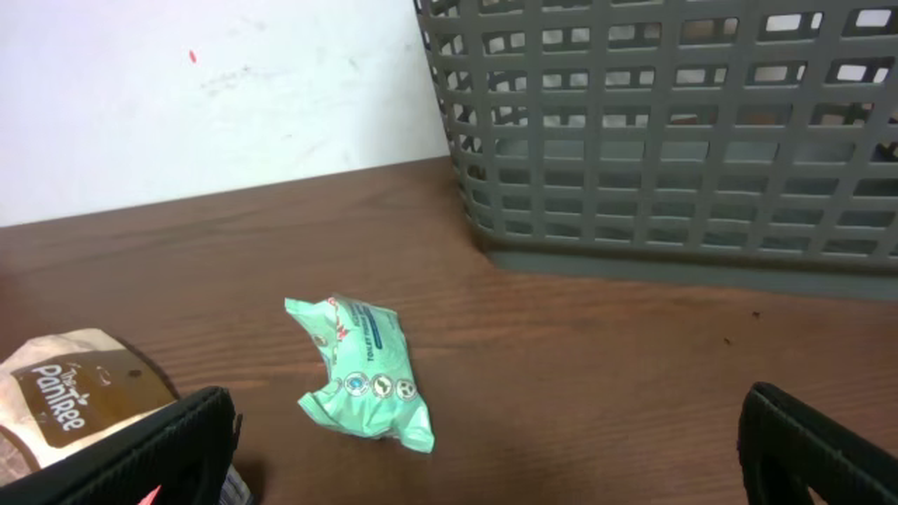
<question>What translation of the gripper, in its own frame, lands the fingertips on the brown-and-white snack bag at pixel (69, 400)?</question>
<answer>233 mm to the left, then 130 mm down, then 136 mm forward</answer>
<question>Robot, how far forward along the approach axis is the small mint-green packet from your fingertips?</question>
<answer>~136 mm</answer>
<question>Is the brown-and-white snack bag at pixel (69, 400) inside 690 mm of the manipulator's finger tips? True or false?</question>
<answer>true</answer>
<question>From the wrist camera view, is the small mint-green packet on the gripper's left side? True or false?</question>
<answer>true</answer>
